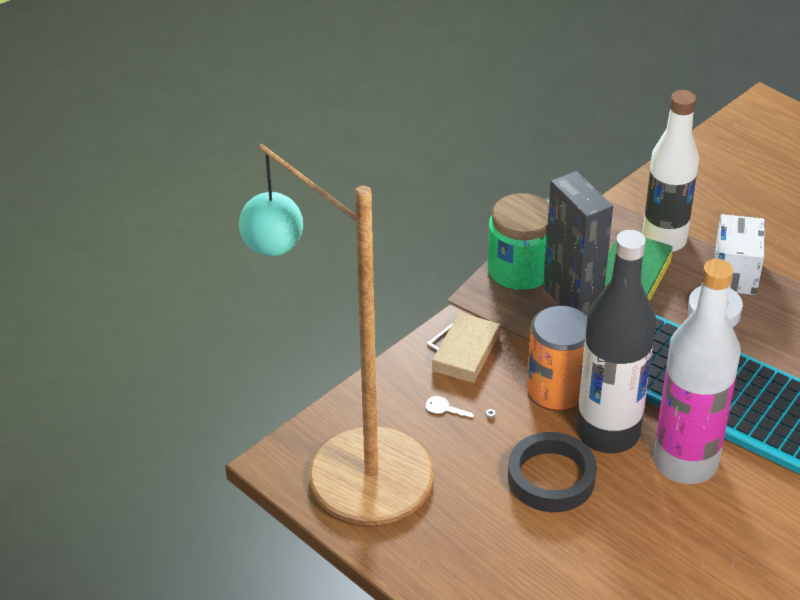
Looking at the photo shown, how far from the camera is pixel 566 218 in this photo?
2.006 m

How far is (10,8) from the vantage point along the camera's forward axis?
397.3 centimetres

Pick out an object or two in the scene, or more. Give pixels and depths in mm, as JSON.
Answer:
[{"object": "bottle", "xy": [617, 354], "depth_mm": 1814}]

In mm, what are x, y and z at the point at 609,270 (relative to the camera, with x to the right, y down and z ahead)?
(269, -38, 2113)

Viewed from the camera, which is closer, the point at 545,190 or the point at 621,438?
the point at 621,438

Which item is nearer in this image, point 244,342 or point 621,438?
point 621,438

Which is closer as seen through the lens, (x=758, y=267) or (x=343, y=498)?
(x=343, y=498)

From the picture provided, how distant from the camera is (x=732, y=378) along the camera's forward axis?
1.792 metres

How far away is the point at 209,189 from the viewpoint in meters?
3.469

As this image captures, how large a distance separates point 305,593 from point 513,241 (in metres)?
0.899

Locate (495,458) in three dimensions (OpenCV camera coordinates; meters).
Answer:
(0.112, 0.185, 1.923)

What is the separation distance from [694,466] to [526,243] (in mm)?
371

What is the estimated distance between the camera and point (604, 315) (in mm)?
1799

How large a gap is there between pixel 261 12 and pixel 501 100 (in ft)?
2.184

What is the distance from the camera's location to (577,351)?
1908mm

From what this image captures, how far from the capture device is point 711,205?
2252mm

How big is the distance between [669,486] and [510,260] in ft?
1.220

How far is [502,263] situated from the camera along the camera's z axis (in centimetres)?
210.0
